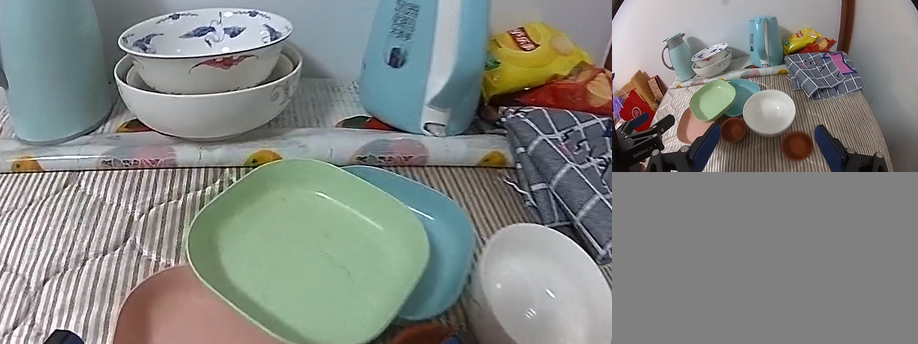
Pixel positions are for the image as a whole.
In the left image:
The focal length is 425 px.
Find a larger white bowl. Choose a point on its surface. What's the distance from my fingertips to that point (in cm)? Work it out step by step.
Where the fingertips would meet: at (262, 324), depth ~ 13.1 cm
Larger white bowl: at (208, 103), depth ~ 35.5 cm
Forward = object depth - fingertip depth = 35.5 - 13.1 = 22.4 cm
Right of the fingertips ~ -4.7 cm
Down from the fingertips ~ -12.9 cm
Straight-line distance = sqrt(forward**2 + right**2 + down**2) = sqrt(22.4**2 + (-4.7)**2 + (-12.9)**2) = 26.3 cm
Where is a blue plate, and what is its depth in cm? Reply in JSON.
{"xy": [442, 239], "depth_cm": 33.8}
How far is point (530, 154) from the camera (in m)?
0.368
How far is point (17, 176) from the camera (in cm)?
39.9
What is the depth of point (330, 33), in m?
0.518
